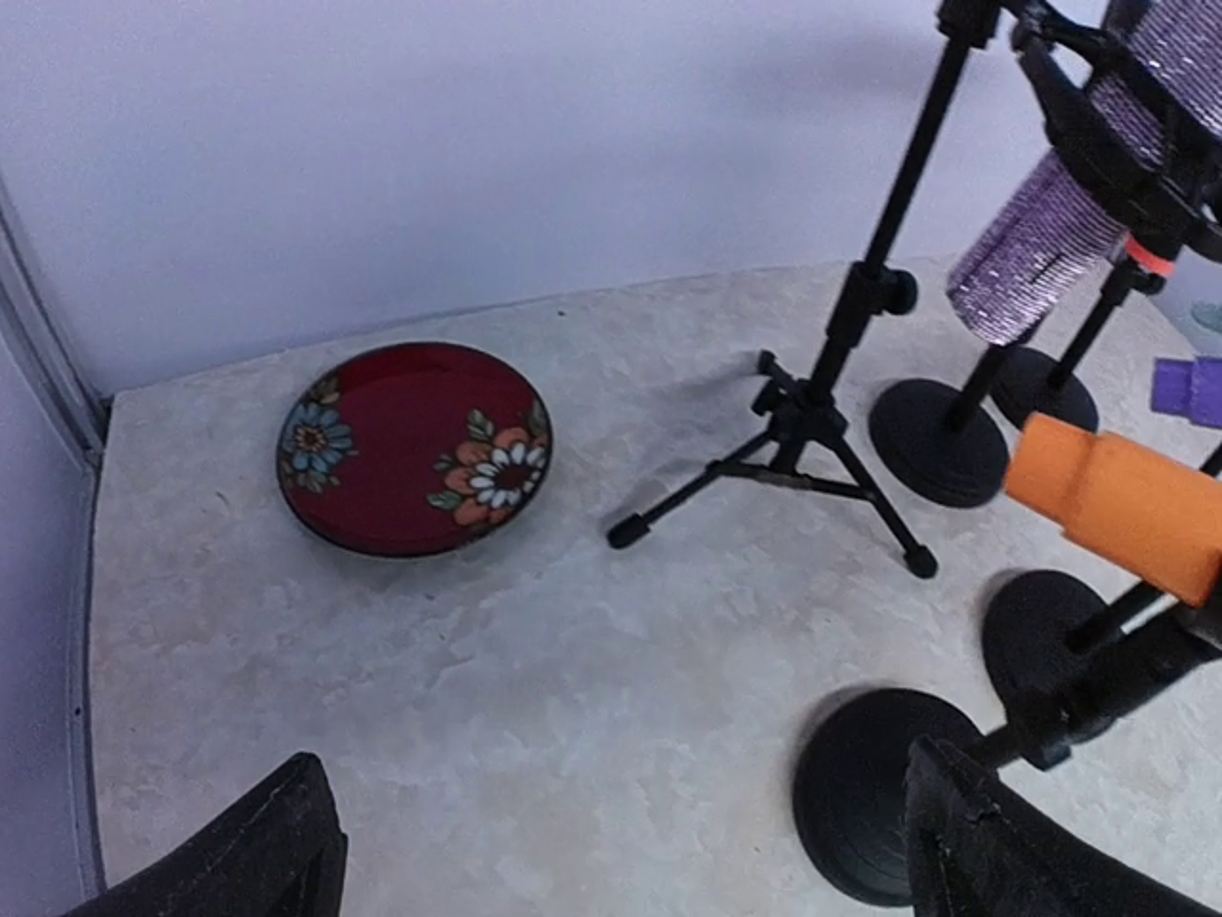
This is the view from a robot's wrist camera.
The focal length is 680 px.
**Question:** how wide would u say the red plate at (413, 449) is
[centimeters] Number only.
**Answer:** 15.7

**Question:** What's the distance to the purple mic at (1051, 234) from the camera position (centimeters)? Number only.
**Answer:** 17.8

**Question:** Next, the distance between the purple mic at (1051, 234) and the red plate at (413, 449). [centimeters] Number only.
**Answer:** 33.3

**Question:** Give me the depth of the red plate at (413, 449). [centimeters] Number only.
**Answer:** 37.9

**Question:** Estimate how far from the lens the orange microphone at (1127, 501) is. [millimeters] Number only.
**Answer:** 130

